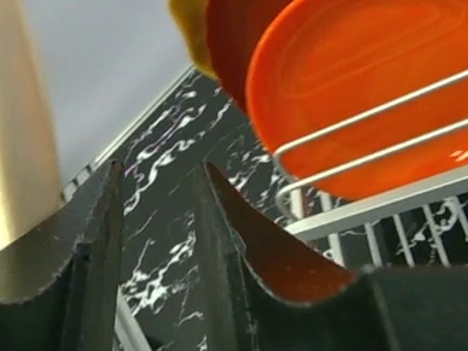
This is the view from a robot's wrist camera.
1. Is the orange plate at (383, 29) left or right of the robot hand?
The orange plate at (383, 29) lies to the gripper's right.
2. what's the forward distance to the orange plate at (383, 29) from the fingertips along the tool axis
Along where the gripper points, the separation between its tips and the orange plate at (383, 29) is 12.0 cm.
